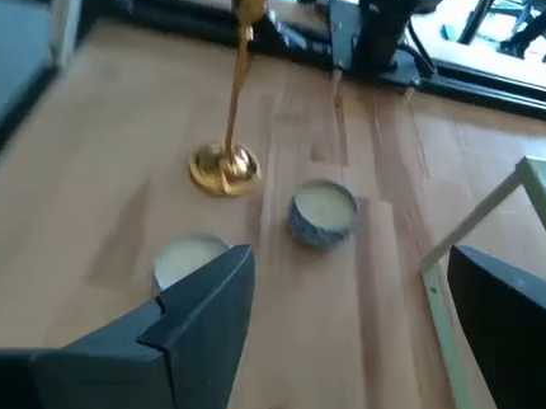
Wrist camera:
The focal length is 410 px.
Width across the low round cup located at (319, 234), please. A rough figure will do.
Roughly 59 millimeters

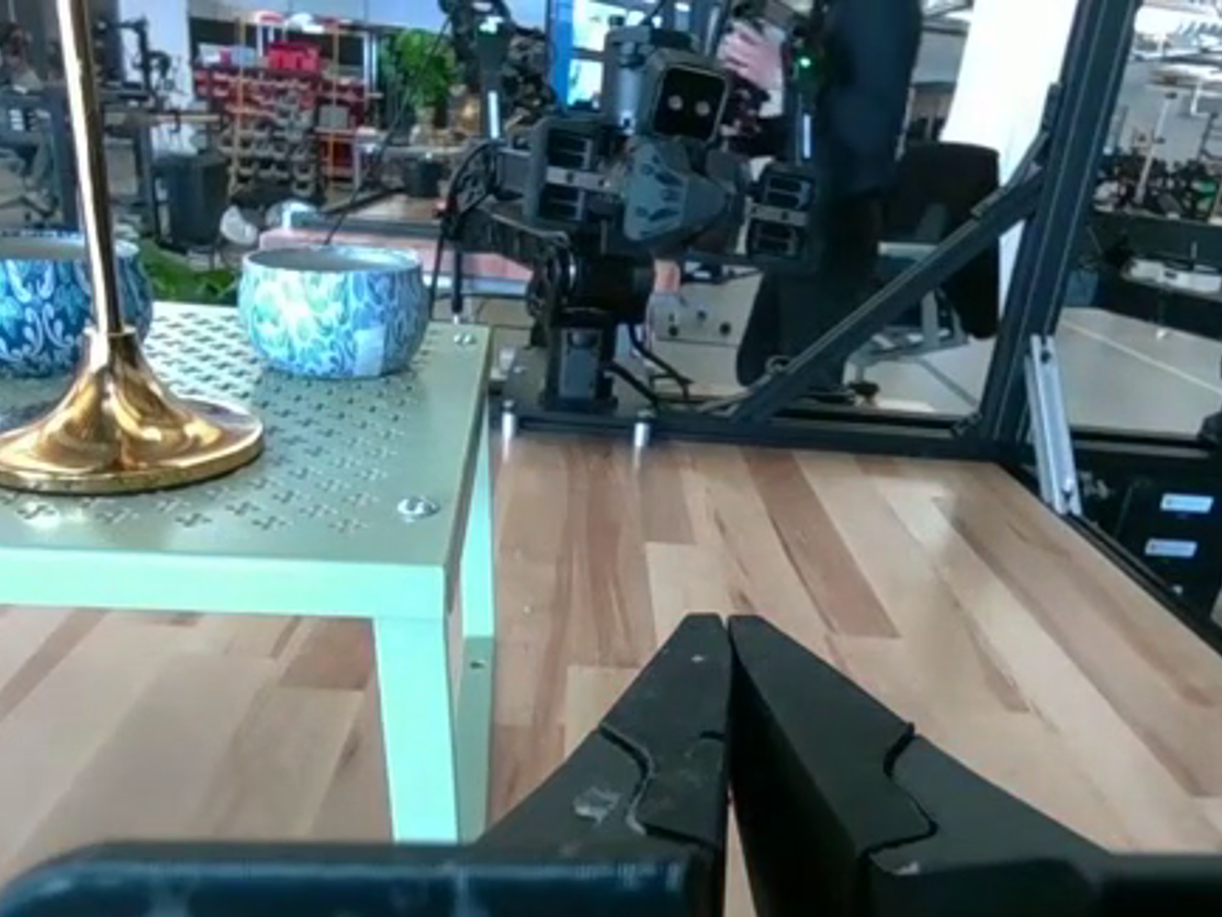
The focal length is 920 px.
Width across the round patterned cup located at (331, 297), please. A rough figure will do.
Roughly 59 millimeters

